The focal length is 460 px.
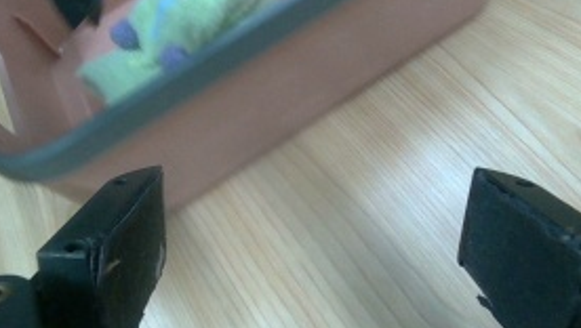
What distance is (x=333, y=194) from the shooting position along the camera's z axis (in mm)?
222

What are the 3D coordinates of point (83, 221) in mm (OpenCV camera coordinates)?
(-34, 9, 72)

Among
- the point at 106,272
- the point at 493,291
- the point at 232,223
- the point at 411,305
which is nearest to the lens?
the point at 106,272

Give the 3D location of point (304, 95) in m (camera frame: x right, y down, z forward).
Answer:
(0.006, -0.032, 0.220)

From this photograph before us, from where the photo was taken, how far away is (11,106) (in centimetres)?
22.9

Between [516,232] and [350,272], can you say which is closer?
[516,232]

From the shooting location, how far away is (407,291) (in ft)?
0.635

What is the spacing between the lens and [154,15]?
0.788 feet

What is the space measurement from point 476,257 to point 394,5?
14.0 cm

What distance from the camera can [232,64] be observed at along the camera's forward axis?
0.170 m

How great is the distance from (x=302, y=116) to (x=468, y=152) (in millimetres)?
81

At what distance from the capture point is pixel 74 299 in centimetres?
6.5

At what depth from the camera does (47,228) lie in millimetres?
250

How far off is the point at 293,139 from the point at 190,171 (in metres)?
0.059

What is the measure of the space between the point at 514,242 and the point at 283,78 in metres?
0.133

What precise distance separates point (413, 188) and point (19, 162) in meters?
0.164

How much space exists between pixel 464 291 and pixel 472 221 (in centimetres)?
10.2

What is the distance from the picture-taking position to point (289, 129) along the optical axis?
0.770ft

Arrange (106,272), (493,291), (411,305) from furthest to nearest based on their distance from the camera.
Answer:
(411,305) → (493,291) → (106,272)

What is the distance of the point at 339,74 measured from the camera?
0.732 ft

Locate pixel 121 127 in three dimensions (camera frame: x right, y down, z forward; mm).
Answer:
(-62, -13, 165)

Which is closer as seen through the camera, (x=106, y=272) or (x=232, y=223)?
(x=106, y=272)

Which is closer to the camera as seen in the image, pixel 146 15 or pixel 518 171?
pixel 518 171
